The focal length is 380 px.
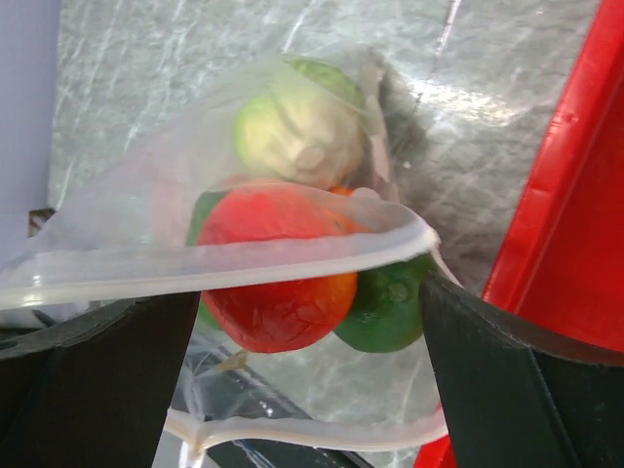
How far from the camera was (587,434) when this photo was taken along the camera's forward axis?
0.058 m

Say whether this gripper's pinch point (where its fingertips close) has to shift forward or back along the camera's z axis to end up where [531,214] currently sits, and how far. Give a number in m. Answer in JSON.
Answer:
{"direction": "forward", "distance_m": 0.029}

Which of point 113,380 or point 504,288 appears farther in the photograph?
point 504,288

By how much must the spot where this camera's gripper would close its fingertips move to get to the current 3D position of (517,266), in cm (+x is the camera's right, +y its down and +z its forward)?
(10.1, -0.2, 3.5)

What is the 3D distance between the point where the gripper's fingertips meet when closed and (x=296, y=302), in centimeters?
1.8

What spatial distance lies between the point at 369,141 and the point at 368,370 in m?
0.192

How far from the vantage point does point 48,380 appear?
6.9cm

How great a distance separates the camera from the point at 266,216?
6.57 inches

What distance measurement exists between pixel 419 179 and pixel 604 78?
0.438ft

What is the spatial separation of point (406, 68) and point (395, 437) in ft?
0.778

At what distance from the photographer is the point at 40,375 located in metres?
0.067

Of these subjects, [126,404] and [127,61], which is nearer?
[126,404]

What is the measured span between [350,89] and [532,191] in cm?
13.5

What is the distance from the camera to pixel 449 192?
0.272m

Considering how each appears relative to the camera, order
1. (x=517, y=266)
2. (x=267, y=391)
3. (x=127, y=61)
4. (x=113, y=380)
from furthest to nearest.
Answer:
(x=127, y=61), (x=267, y=391), (x=517, y=266), (x=113, y=380)

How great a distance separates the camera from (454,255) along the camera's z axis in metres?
0.277

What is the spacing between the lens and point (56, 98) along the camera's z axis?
1.753ft

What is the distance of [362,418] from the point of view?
1.112 ft

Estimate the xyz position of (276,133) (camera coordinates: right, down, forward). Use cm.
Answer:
(-2.7, -6.1, 23.8)

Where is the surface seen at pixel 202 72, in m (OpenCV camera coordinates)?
(-0.117, -0.159, 0.380)

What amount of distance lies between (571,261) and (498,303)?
3.19 inches

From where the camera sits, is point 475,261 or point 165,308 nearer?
point 165,308

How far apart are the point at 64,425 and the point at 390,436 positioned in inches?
6.06

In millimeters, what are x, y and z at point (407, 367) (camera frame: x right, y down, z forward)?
(71, 109, 309)

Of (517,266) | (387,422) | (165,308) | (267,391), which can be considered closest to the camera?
(165,308)

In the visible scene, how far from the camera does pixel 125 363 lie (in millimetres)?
96

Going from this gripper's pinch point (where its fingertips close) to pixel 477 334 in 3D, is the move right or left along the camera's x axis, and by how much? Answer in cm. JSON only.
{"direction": "right", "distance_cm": 4.3}
